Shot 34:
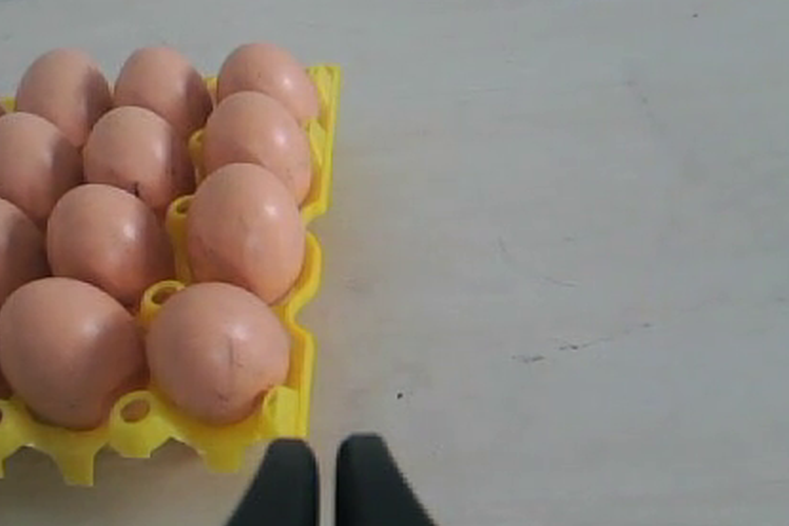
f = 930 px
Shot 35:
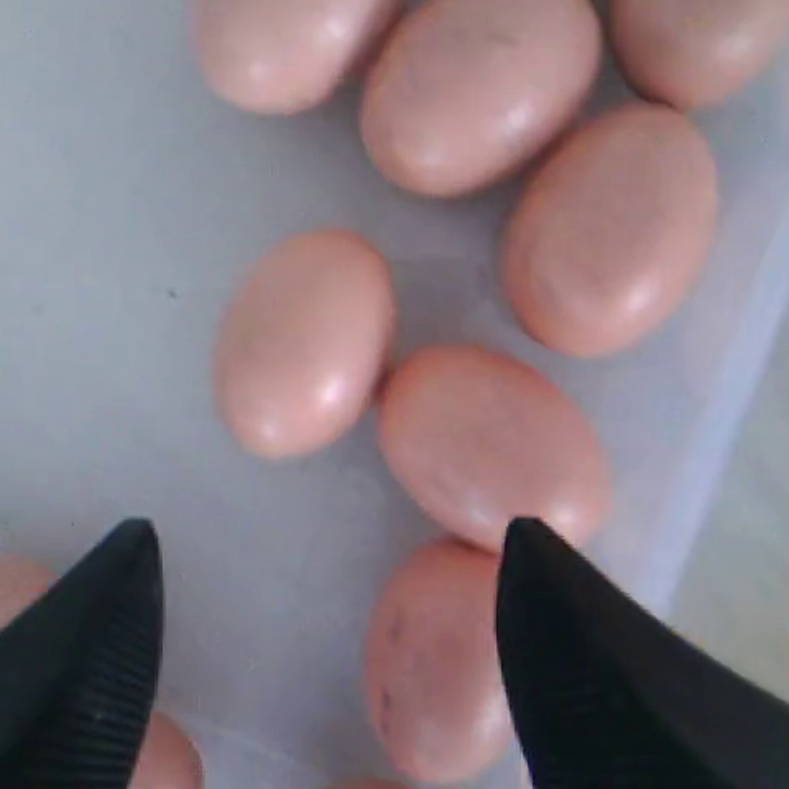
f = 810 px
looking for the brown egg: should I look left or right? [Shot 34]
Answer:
Left
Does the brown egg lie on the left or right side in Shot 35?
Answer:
Right
